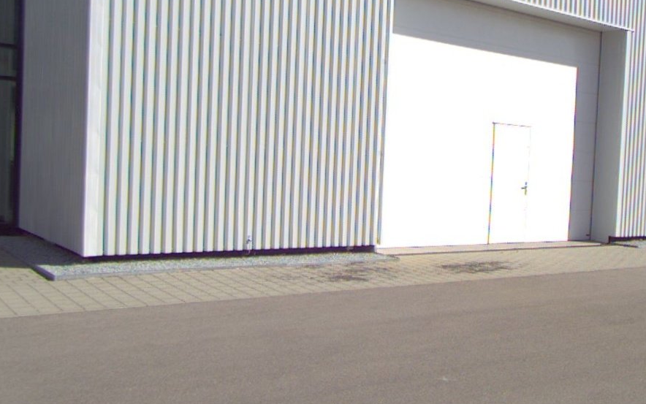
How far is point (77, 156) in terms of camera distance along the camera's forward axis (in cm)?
896

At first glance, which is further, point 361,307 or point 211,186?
point 211,186

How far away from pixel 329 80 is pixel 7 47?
220 inches

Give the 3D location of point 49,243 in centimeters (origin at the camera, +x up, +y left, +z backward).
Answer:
(-57, 387, -1042)

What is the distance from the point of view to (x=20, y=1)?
11776 mm

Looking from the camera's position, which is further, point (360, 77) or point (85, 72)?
point (360, 77)

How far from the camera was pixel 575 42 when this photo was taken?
591 inches

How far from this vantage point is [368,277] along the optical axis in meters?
9.14

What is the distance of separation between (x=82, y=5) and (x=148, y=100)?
1332 mm

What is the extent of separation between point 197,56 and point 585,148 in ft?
31.0

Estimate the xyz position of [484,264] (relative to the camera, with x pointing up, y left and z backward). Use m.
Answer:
(-0.89, -2.39, -10.54)

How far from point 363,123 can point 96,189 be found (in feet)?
13.8

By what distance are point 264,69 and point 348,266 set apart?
2.92 meters

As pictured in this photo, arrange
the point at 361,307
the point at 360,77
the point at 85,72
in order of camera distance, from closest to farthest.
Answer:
the point at 361,307
the point at 85,72
the point at 360,77

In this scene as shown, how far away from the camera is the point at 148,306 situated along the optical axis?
6.95 m

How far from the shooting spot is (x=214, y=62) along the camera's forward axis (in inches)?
384

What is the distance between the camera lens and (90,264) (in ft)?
28.8

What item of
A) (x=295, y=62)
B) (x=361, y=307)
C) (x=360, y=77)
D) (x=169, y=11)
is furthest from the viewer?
(x=360, y=77)

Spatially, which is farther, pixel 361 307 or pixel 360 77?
pixel 360 77

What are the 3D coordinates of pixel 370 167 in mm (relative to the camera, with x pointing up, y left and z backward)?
(528, -749, -11360)

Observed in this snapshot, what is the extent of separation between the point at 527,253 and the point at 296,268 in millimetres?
4660

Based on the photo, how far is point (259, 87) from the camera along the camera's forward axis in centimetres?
1015

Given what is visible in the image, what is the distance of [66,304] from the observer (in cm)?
688
